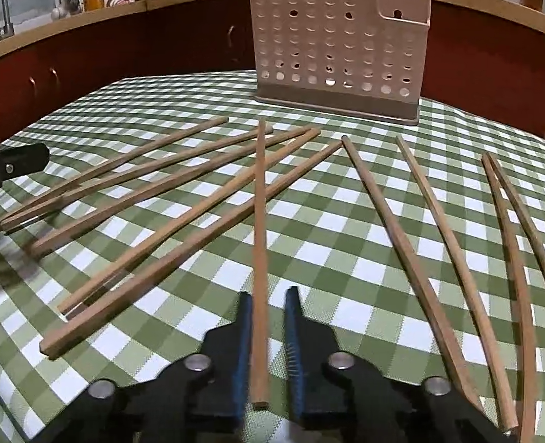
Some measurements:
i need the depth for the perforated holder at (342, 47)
26.1 cm
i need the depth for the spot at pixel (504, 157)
23.6 cm
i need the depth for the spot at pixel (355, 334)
11.7 cm
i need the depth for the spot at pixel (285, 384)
10.3 cm
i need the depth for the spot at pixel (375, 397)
6.0 cm
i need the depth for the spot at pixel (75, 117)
38.0 cm
